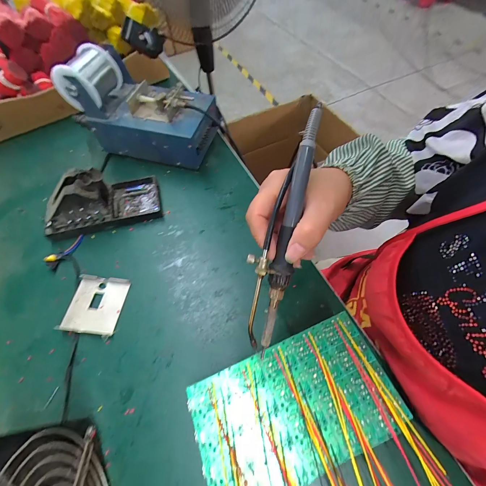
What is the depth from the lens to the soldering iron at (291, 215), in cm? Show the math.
Opposite edges: (320, 104), (248, 335)
Actual size across the view ≈ 20.4 cm
Size in pixels = √((320 − 248)² + (335 − 104)²) = 242 px
Focal length ≈ 250 px
Depth = focal length × actual size ÷ size in pixels = 250 × 20.4 ÷ 242 = 21.1 cm
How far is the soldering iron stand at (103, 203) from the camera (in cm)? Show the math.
Opposite edges: (45, 212), (159, 186)
Actual size across the view ≈ 16.9 cm
Size in pixels = √((159 − 45)² + (212 − 186)²) = 117 px
Depth = focal length × actual size ÷ size in pixels = 250 × 16.9 ÷ 117 = 36.1 cm
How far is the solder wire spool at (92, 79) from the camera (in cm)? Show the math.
Opposite edges: (63, 98), (113, 58)
Actual size across the view ≈ 10.2 cm
Size in pixels = √((113 − 63)² + (98 − 58)²) = 64 px
Depth = focal length × actual size ÷ size in pixels = 250 × 10.2 ÷ 64 = 39.8 cm
